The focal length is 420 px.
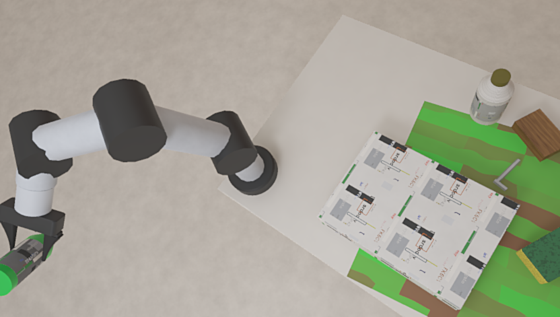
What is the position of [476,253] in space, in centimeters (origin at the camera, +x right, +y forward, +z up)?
(33.1, 69.9, -15.9)

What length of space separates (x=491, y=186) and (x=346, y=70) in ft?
1.293

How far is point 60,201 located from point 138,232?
1.387 feet

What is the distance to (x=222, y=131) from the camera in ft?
2.339

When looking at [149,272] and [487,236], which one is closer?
[487,236]

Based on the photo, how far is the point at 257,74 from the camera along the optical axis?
1.758 metres

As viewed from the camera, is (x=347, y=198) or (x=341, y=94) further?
(x=341, y=94)

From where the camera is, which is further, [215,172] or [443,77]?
[215,172]

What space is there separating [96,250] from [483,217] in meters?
1.448

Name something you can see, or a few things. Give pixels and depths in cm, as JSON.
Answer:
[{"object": "bottle", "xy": [21, 262], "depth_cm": 72.3}, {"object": "block", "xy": [538, 134], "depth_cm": 77.2}, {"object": "box", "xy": [419, 217], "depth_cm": 74.2}]

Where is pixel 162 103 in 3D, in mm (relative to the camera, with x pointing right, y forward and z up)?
(-519, 1828, 243)

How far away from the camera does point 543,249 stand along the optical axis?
0.691 metres

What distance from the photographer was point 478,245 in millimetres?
702

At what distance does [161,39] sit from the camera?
6.453 ft

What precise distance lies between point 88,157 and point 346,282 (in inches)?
48.21

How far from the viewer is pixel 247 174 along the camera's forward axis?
2.742ft

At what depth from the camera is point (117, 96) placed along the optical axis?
0.567 metres

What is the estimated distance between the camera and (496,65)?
1514 mm
